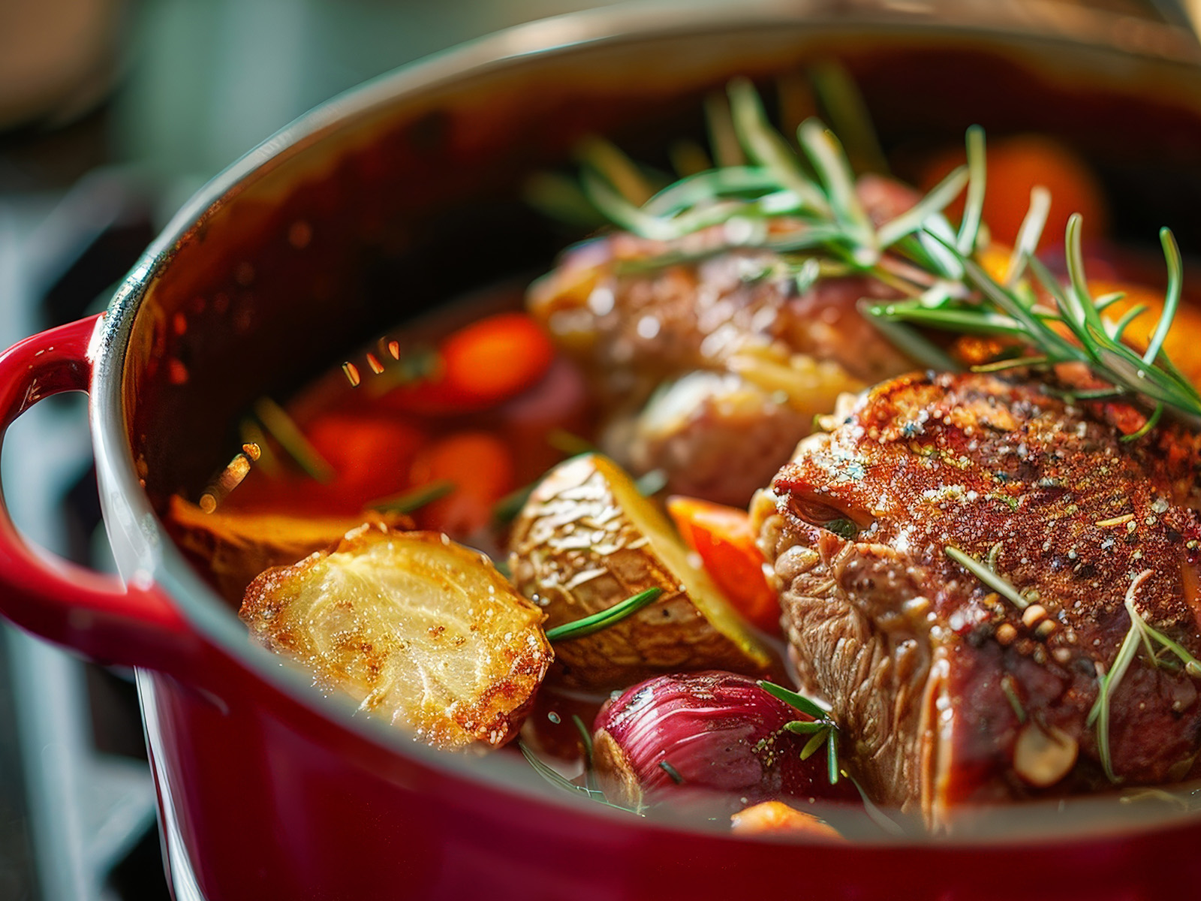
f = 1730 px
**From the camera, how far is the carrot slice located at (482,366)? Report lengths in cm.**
42.1cm

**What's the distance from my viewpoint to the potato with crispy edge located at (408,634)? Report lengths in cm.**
31.6cm

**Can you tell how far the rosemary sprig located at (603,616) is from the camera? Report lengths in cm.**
32.3cm

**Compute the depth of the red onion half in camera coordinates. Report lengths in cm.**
30.1cm

